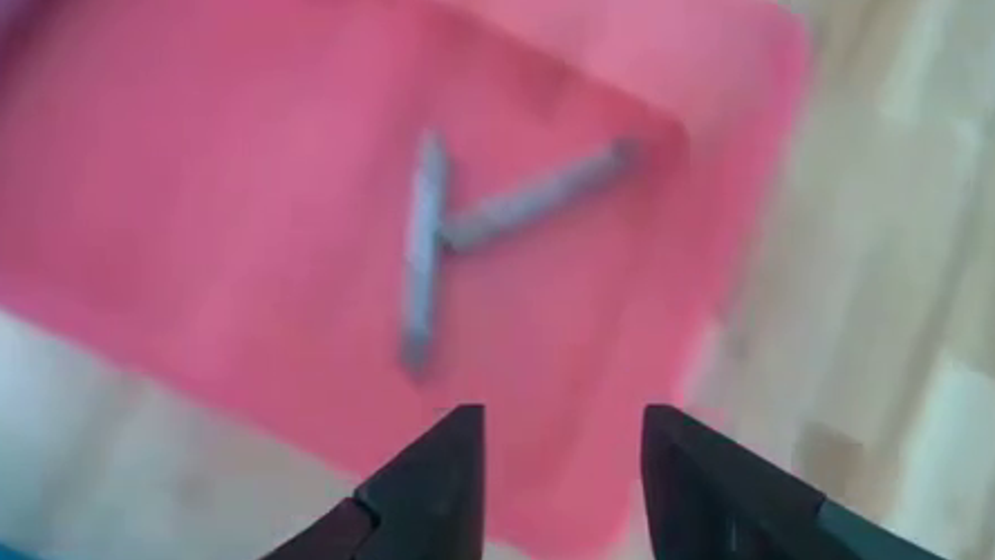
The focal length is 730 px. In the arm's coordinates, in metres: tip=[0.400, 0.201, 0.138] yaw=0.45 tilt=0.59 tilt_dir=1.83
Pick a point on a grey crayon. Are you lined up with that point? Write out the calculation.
Grey crayon: at (516, 209)
Spot straight below the gripper: (487, 469)
Error right in the picture ≈ 0.009 m
Error up in the picture ≈ 0.094 m
Picture right, in the arm's axes = (cos(yaw), sin(yaw)) = (cos(0.45), sin(0.45)) = (0.900, 0.435)
Picture up, in the arm's axes = (-sin(yaw), cos(yaw)) = (-0.435, 0.900)
Move = error right × picture right + error up × picture up = 0.009 × (0.900, 0.435) + 0.094 × (-0.435, 0.900) = (-0.033, 0.089) m
Target = tip + move = (0.400, 0.201) + (-0.033, 0.089) = (0.367, 0.290) m
Length of the move = √((-0.033)² + 0.089²) = 0.095 m
Lined up (within 0.02 m)? 0.095 ≥ 0.02, so no
